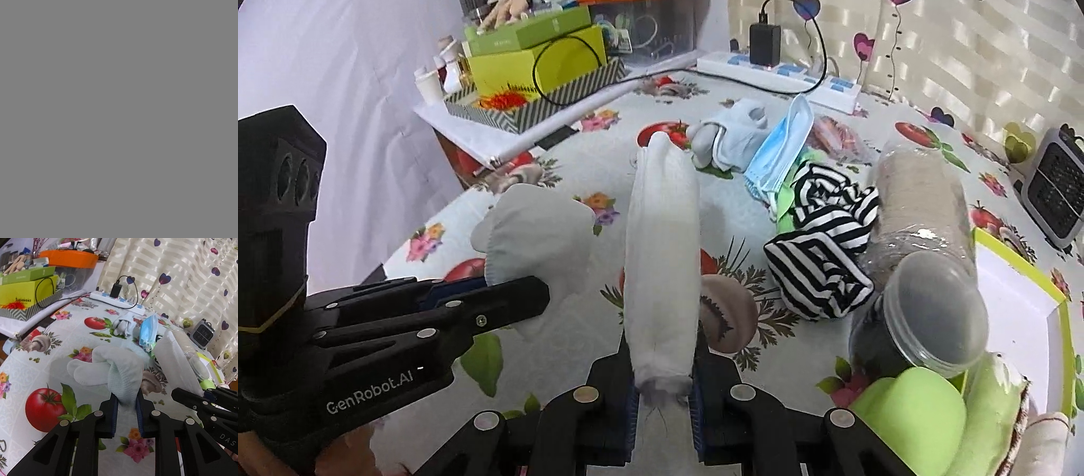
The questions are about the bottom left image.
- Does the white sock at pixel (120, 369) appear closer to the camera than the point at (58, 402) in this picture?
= Yep
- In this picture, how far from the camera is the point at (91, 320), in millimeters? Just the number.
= 284
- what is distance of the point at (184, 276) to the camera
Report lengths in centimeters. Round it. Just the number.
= 35
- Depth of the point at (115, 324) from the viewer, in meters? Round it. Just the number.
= 0.25
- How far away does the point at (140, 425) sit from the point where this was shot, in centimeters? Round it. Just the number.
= 7
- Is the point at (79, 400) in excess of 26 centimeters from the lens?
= Nope
